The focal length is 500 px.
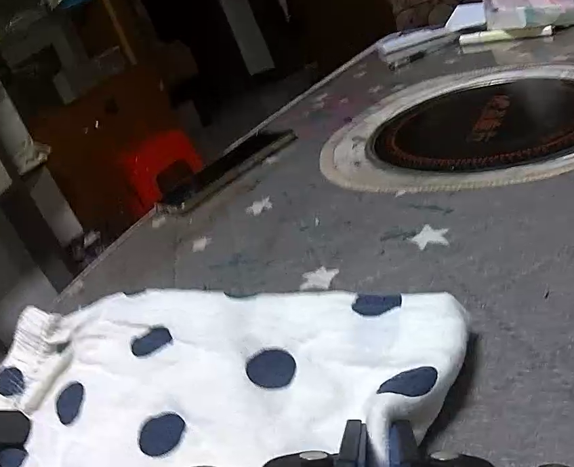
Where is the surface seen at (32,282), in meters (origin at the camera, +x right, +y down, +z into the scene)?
(-1.030, 0.154, 1.833)

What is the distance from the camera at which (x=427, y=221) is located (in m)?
0.30

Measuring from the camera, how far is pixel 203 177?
1.796 ft

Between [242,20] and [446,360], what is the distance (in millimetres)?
5092

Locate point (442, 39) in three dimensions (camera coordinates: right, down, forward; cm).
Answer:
(24.3, -33.0, 76.7)

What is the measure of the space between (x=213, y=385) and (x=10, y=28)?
2.39 meters

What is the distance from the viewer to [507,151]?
35.5 centimetres

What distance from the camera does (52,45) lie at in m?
2.14

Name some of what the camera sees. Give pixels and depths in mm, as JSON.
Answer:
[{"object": "spotted garment", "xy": [213, 378], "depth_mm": 194}]

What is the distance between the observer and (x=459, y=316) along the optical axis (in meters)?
0.20

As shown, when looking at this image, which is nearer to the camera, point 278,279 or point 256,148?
point 278,279

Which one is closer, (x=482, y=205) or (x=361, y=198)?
(x=482, y=205)

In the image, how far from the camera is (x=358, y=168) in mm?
421

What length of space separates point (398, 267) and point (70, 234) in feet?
6.38

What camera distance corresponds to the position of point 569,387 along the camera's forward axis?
0.16 meters

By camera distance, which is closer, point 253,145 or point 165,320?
point 165,320

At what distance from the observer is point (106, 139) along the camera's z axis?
2.17 m

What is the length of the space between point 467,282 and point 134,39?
8.114ft
